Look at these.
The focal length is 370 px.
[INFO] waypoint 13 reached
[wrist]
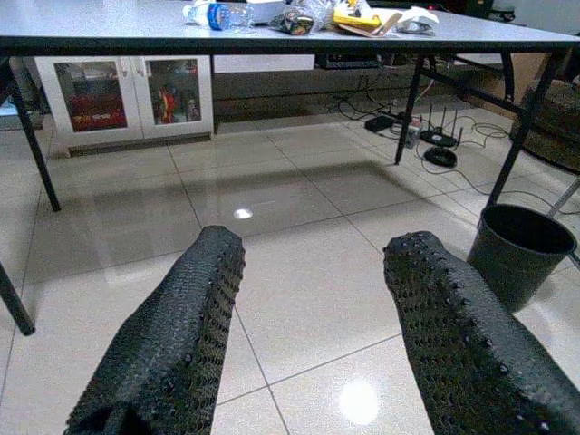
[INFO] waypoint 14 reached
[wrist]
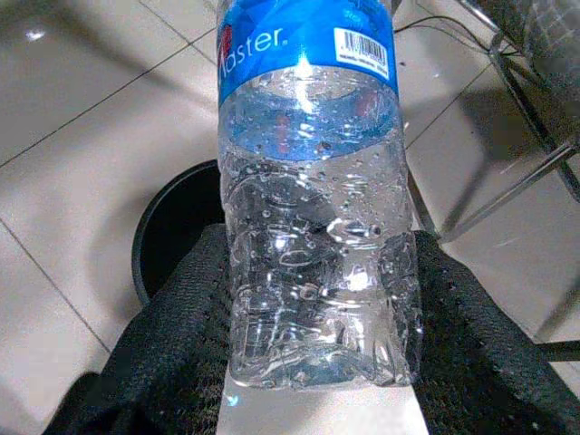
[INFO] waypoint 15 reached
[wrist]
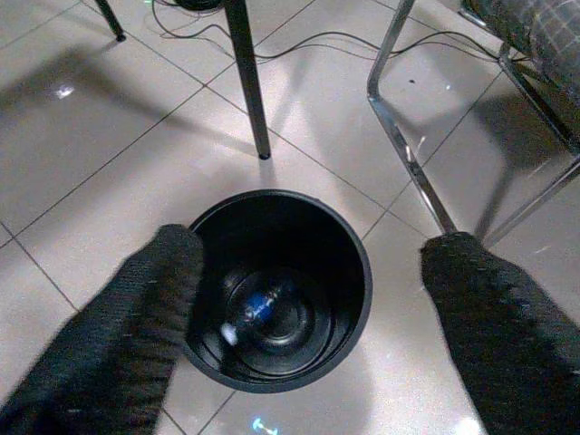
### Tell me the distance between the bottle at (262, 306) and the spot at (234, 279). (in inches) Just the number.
2.6

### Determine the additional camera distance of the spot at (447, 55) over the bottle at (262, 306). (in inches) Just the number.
9.6

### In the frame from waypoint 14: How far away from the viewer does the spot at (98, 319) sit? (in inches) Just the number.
23.4

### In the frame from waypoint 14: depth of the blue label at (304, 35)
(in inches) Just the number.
3.2

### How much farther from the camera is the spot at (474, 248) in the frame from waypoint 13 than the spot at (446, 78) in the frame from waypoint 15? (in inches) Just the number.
7.1

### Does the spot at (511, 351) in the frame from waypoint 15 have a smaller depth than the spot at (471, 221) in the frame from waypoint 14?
yep

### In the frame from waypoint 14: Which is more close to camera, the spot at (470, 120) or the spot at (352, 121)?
spot at (352, 121)

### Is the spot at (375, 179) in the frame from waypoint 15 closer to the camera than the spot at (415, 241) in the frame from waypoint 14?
nope

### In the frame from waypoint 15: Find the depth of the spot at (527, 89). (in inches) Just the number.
32.3

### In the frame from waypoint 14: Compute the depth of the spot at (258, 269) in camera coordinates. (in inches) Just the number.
3.2

